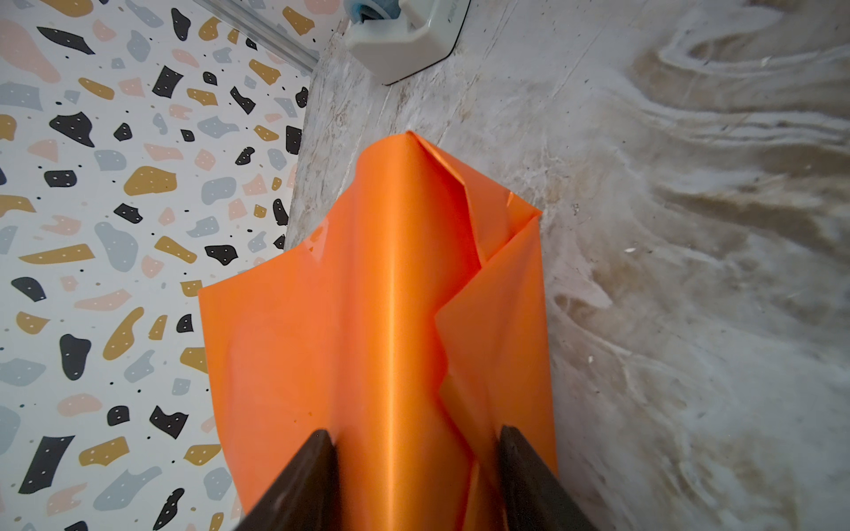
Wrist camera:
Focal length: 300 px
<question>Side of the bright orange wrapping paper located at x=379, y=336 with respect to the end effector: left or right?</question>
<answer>Left for the bright orange wrapping paper located at x=379, y=336.</answer>
